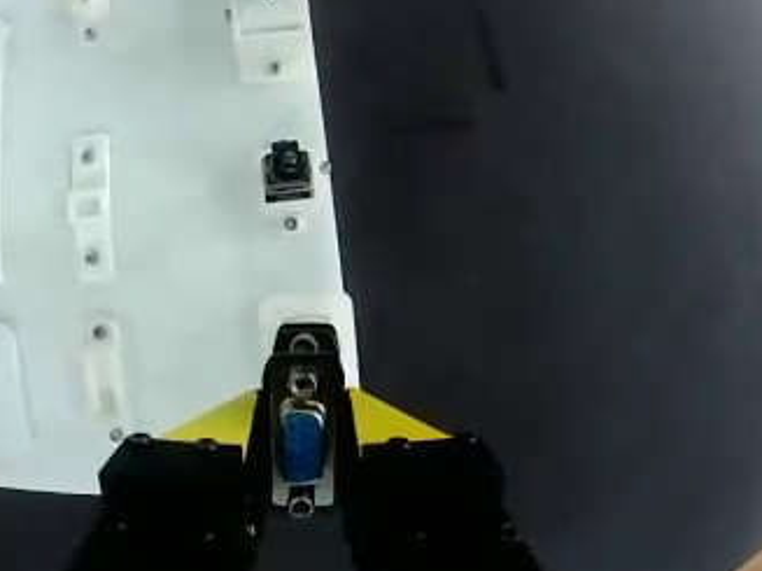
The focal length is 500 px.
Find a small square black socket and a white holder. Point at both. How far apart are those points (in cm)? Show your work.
Small square black socket: pixel (287, 168), depth ≈ 16.5 cm
White holder: pixel (271, 47), depth ≈ 18.0 cm
Offset in the image plane ≈ 4.9 cm
Depth offset = 18.0 - 16.5 = 1.5 cm
Straight-line distance = sqrt(offset in the image plane^2 + depth offset^2) = sqrt(4.9^2 + 1.5^2) = 5.1 cm
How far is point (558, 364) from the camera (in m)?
0.200
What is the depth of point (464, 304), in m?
0.199
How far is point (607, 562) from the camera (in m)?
0.193
